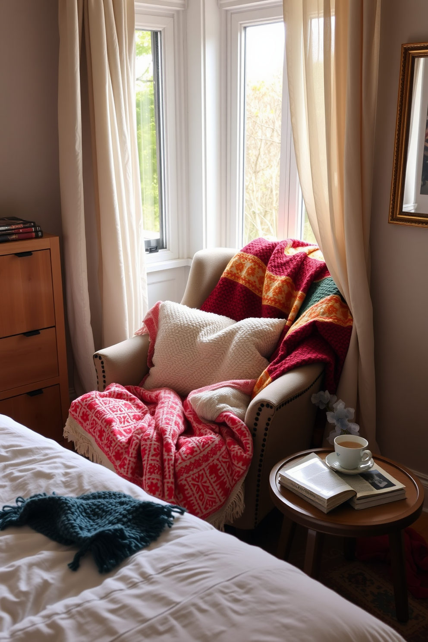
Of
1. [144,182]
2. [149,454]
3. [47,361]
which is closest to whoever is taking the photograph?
[149,454]

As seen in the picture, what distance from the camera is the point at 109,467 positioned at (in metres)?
2.08

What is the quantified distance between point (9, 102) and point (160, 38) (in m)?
0.98

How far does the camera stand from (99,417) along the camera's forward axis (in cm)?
216

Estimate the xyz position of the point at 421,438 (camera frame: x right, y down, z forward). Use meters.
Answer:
(0.85, 0.48, 2.40)

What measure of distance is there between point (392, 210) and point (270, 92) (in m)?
1.14

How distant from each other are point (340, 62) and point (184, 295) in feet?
4.02

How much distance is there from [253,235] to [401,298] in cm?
115

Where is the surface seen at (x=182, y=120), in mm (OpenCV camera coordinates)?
(-181, -1144, 3311)

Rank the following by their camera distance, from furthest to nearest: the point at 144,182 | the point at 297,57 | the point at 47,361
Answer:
the point at 144,182 > the point at 47,361 > the point at 297,57

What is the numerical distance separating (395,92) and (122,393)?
157 centimetres

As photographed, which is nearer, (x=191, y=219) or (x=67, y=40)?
(x=67, y=40)

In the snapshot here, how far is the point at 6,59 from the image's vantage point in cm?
264

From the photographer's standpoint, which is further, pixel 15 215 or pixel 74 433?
pixel 15 215

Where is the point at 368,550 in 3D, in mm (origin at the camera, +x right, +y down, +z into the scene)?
(556, 827, 2092)

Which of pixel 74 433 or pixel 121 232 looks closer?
pixel 74 433

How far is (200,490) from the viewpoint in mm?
1939

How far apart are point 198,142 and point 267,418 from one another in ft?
6.17

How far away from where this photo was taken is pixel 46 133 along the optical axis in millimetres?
2846

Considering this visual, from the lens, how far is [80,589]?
0.97 metres

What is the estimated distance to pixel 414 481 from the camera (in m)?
1.78

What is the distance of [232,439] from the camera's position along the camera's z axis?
2.00 meters

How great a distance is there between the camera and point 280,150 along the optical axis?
3006 mm
